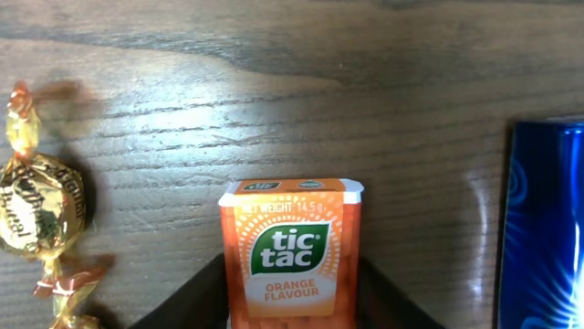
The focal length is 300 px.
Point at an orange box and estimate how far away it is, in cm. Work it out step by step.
Pixel: (290, 218)
Edge pixels: (224, 253), (358, 253)
Span in pixels = 358 − 224 = 134 px
Real span ≈ 3.5 cm
Depth = focal length × real span / span in pixels = 300 × 3.5 / 134 = 7.8 cm
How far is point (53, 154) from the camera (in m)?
0.091
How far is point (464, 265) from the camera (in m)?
0.098
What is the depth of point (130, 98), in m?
0.088
